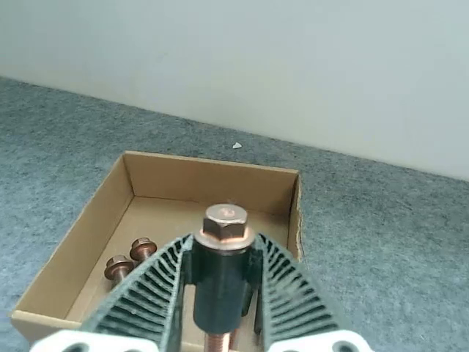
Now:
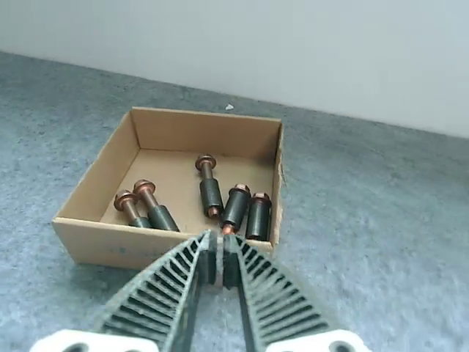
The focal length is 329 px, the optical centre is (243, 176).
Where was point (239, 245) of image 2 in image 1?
on the gripper
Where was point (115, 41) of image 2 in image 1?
[113, 69]
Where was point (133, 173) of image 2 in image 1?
[126, 226]
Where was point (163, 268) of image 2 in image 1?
on the gripper
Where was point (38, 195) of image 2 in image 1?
[11, 255]
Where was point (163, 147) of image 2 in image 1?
[161, 196]
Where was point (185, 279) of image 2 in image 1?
on the gripper
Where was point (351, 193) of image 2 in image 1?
[379, 260]
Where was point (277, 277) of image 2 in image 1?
on the gripper
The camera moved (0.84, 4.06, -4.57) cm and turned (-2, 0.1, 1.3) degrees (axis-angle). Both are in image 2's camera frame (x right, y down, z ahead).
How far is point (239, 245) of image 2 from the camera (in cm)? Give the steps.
In image 1: it moves with the camera, so can't triangulate
Depth ≈ 11.8 cm
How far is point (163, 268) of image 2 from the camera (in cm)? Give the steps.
In image 1: it moves with the camera, so can't triangulate
Depth ≈ 10.2 cm
